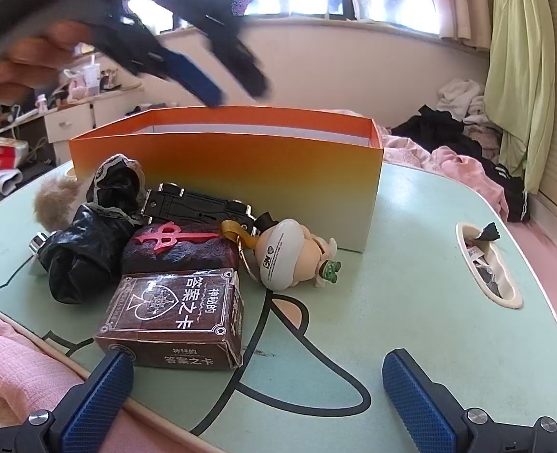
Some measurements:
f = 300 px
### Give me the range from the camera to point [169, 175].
roughly 20.5 cm

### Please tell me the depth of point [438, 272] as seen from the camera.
roughly 19.6 cm

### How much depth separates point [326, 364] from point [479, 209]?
roughly 14.7 cm

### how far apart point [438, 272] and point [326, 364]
roughly 11.9 cm

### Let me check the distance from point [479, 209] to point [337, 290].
roughly 22.7 cm

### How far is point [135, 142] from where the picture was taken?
roughly 19.5 cm

